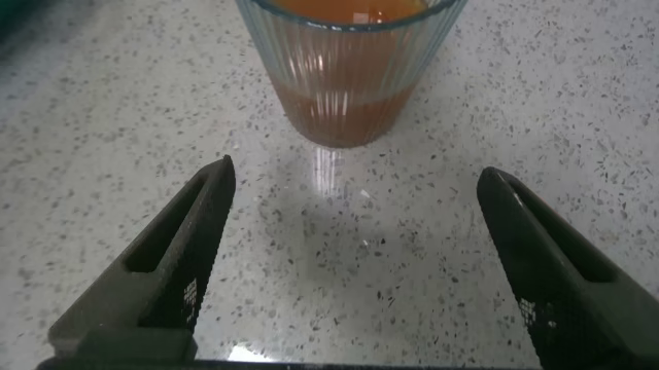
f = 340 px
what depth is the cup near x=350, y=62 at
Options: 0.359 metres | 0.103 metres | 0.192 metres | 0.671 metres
0.103 metres
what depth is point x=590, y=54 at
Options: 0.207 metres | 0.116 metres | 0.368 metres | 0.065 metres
0.207 metres
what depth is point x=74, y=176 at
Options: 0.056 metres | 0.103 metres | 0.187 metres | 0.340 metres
0.187 metres
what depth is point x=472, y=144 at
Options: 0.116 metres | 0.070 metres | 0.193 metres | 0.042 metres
0.193 metres
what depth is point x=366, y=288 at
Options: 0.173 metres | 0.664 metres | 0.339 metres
0.173 metres
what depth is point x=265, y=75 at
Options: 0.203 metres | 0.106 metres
0.203 metres
